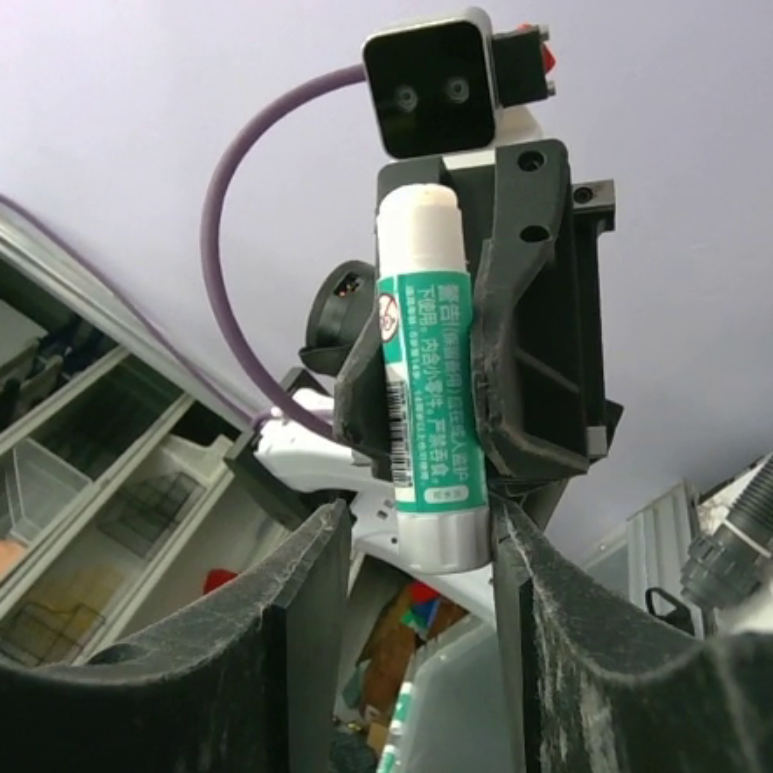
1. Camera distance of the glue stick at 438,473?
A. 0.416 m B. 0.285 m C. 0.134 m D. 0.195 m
C. 0.134 m
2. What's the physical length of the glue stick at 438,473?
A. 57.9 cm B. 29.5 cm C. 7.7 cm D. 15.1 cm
C. 7.7 cm
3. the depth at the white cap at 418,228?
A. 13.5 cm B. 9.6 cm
A. 13.5 cm
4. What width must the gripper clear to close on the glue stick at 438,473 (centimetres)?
1.6 cm
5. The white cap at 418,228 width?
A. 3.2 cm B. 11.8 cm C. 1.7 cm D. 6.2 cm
C. 1.7 cm
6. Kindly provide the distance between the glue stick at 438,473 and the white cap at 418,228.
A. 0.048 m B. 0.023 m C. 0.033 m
A. 0.048 m
